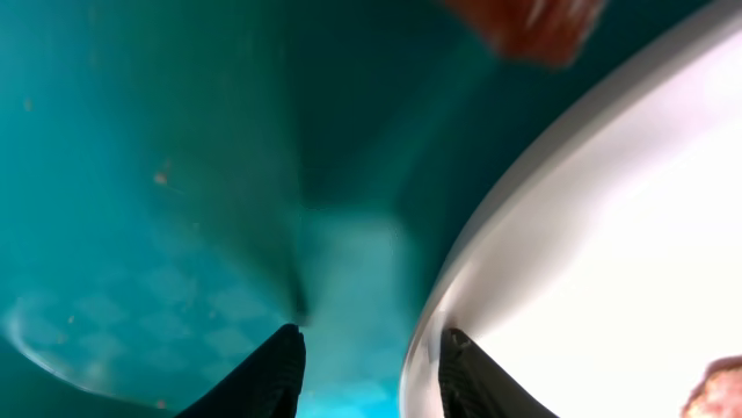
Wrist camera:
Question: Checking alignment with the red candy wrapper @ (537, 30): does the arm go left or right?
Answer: Right

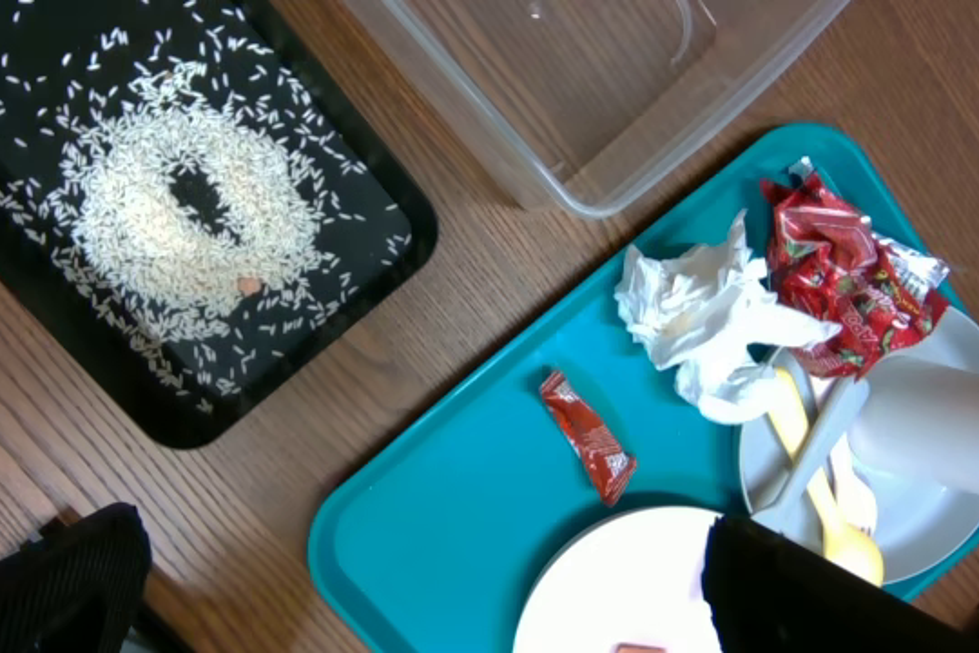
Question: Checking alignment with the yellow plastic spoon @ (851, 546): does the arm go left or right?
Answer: Right

